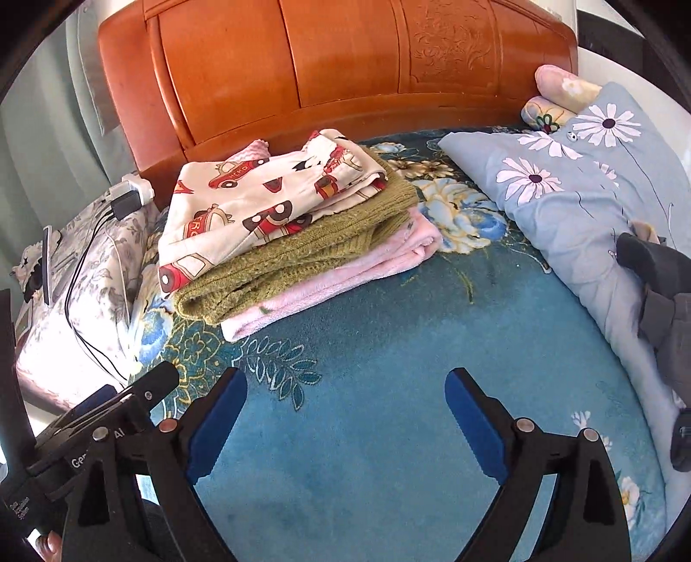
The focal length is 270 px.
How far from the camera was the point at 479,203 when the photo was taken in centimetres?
41.4

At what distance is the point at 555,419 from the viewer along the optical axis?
0.198 metres

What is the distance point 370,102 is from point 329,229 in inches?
20.65

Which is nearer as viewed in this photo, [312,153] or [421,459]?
[421,459]

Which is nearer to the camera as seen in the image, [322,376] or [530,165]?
[322,376]

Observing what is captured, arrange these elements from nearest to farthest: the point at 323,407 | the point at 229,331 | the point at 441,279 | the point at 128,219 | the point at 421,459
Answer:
the point at 421,459 < the point at 323,407 < the point at 229,331 < the point at 441,279 < the point at 128,219

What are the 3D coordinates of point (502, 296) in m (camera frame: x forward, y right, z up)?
(0.300, 0.205, 0.001)

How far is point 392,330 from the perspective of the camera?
0.292 metres

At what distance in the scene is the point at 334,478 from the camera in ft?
0.665

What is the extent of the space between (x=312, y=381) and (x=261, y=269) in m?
0.124

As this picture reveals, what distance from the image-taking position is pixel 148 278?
37.8 cm

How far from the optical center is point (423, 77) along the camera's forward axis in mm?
501

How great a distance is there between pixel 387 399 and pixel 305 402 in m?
0.082

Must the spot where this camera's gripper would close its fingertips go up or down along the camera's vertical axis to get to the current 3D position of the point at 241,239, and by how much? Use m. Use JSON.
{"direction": "up", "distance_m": 0.086}

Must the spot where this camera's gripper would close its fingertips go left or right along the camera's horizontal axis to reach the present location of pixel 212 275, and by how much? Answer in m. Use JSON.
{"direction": "left", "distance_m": 0.123}

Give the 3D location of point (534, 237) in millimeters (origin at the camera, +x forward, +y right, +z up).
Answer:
(321, 293, 92)

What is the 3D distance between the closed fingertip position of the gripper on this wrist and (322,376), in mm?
147

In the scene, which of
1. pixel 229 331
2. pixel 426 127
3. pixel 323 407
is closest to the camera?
pixel 323 407

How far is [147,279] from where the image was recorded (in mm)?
377

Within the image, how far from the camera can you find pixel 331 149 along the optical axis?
25.9 centimetres

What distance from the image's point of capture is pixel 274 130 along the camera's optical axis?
52.5 centimetres

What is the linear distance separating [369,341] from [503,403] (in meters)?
0.165

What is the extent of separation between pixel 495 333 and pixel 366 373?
15.9 cm

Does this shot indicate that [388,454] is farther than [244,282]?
No

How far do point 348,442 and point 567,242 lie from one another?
1.262ft

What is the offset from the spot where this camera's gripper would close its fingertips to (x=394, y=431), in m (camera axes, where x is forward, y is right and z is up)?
(0.096, 0.047, -0.091)

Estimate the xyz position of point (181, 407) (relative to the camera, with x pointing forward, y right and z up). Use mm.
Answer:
(249, -192, -130)
